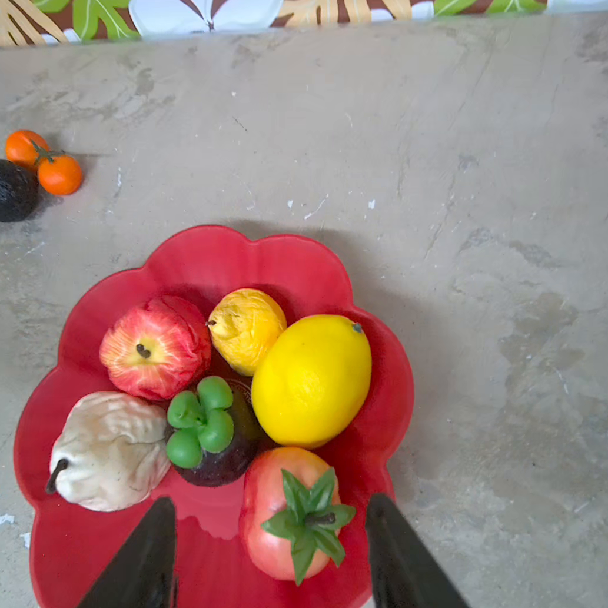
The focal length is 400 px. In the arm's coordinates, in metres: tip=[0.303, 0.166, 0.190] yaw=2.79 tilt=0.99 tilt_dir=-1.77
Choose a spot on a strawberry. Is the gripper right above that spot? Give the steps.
Strawberry: at (291, 514)
Spot straight below the gripper: (320, 525)
Offset right in the picture ≈ -0.012 m
Offset up in the picture ≈ 0.005 m
Picture right, in the arm's axes = (cos(yaw), sin(yaw)) = (cos(2.79), sin(2.79)) = (-0.939, 0.344)
Picture up, in the arm's axes = (-sin(yaw), cos(yaw)) = (-0.344, -0.939)
Move = offset right × picture right + offset up × picture up = -0.012 × (-0.939, 0.344) + 0.005 × (-0.344, -0.939) = (0.010, -0.009) m
Goal = tip + move = (0.303, 0.166) + (0.010, -0.009) = (0.313, 0.157) m
Distance to move = √(0.010² + (-0.009)²) = 0.013 m
Lined up (within 0.02 m)? 0.013 < 0.02, so yes
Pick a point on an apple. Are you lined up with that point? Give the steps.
Apple: at (155, 349)
Spot straight below the gripper: (320, 525)
Offset right in the picture ≈ -0.096 m
Offset up in the picture ≈ 0.093 m
Picture right, in the arm's axes = (cos(yaw), sin(yaw)) = (cos(2.79), sin(2.79)) = (-0.939, 0.344)
Picture up, in the arm's axes = (-sin(yaw), cos(yaw)) = (-0.344, -0.939)
Move = offset right × picture right + offset up × picture up = -0.096 × (-0.939, 0.344) + 0.093 × (-0.344, -0.939) = (0.058, -0.120) m
Goal = tip + move = (0.303, 0.166) + (0.058, -0.120) = (0.361, 0.046) m
Distance to move = √(0.058² + (-0.120)²) = 0.133 m
Lined up (within 0.02 m)? 0.133 ≥ 0.02, so no
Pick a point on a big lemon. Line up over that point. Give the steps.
Big lemon: at (308, 379)
Spot straight below the gripper: (320, 525)
Offset right in the picture ≈ -0.001 m
Offset up in the picture ≈ 0.066 m
Picture right, in the arm's axes = (cos(yaw), sin(yaw)) = (cos(2.79), sin(2.79)) = (-0.939, 0.344)
Picture up, in the arm's axes = (-sin(yaw), cos(yaw)) = (-0.344, -0.939)
Move = offset right × picture right + offset up × picture up = -0.001 × (-0.939, 0.344) + 0.066 × (-0.344, -0.939) = (-0.022, -0.062) m
Goal = tip + move = (0.303, 0.166) + (-0.022, -0.062) = (0.281, 0.104) m
Distance to move = √((-0.022)² + (-0.062)²) = 0.066 m
Lined up to begin with (within 0.02 m)? 0.066 ≥ 0.02, so no
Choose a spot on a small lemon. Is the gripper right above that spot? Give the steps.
Small lemon: at (245, 331)
Spot straight below the gripper: (320, 525)
Offset right in the picture ≈ -0.041 m
Offset up in the picture ≈ 0.104 m
Picture right, in the arm's axes = (cos(yaw), sin(yaw)) = (cos(2.79), sin(2.79)) = (-0.939, 0.344)
Picture up, in the arm's axes = (-sin(yaw), cos(yaw)) = (-0.344, -0.939)
Move = offset right × picture right + offset up × picture up = -0.041 × (-0.939, 0.344) + 0.104 × (-0.344, -0.939) = (0.003, -0.112) m
Goal = tip + move = (0.303, 0.166) + (0.003, -0.112) = (0.306, 0.054) m
Distance to move = √(0.003² + (-0.112)²) = 0.112 m
Lined up (within 0.02 m)? 0.112 ≥ 0.02, so no
